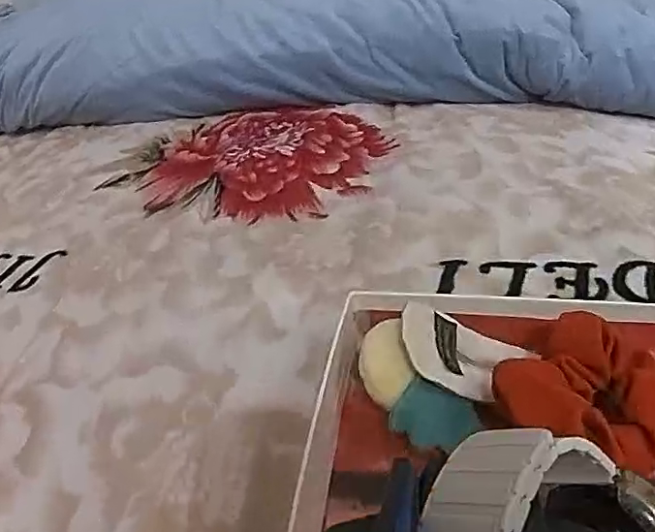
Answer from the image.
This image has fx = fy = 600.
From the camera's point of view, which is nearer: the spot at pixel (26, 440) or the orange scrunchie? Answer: orange scrunchie
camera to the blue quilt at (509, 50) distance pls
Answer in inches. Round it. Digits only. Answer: 25
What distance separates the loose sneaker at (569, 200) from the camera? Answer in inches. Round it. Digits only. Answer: no loose sneaker visible
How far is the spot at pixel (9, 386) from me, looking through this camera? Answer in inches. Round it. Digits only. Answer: 13
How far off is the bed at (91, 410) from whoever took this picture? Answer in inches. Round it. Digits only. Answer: 12
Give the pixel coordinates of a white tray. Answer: (309, 486)
